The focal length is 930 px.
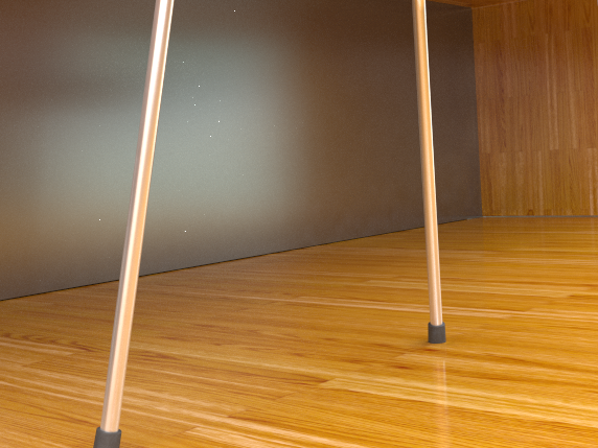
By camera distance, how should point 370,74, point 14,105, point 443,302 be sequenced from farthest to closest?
point 370,74
point 14,105
point 443,302

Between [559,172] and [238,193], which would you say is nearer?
[238,193]

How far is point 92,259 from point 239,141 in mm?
407

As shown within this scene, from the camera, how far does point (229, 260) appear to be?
177 cm

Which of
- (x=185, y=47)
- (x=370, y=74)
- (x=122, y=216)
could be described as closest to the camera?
(x=122, y=216)

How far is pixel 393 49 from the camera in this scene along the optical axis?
7.13 ft

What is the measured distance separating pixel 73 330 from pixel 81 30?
0.60 m

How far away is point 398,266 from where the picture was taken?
1.53 metres

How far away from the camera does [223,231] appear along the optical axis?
1747 mm

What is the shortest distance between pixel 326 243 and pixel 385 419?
4.36ft

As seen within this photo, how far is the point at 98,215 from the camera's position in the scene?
1528 mm

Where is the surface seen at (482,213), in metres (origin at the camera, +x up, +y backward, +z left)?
(0.03, -2.49, -0.49)

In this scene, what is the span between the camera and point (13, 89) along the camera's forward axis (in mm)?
1404

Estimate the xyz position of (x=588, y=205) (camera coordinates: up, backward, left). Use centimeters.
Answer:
(5, -229, -71)

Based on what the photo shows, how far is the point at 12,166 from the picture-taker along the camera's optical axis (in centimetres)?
140

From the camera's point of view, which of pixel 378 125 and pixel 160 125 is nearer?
pixel 160 125

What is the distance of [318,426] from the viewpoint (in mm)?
658

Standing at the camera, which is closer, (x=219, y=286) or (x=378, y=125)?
(x=219, y=286)

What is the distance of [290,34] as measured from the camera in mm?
1890

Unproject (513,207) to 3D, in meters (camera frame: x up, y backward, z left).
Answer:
(0.04, -2.43, -0.56)

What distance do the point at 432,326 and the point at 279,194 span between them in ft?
3.23

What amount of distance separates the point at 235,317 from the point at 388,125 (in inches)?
44.2

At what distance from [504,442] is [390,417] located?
0.10m
